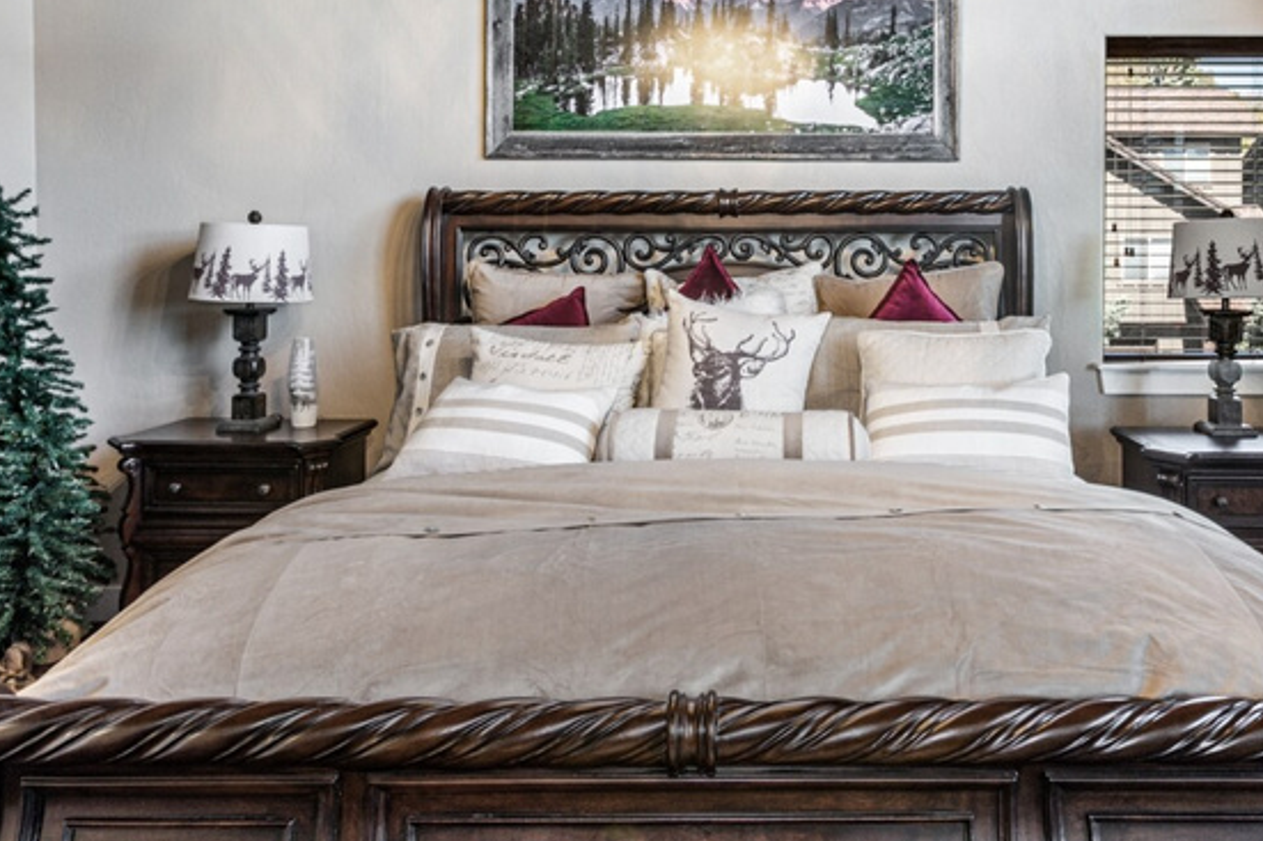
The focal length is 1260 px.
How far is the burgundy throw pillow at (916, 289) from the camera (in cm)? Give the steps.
Edges: (869, 316), (959, 316)
Actual size ~ 27.1 cm
Size in the image = 959 - 869 = 90 px
Distance = focal length * actual size / size in the image = 1260 * 27.1 / 90 = 379.4 cm
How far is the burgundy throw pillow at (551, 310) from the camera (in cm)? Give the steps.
Edges: (500, 322), (590, 322)
Actual size ~ 27.4 cm
Size in the image = 590 - 500 = 90 px
Distance = focal length * actual size / size in the image = 1260 * 27.4 / 90 = 383.6 cm
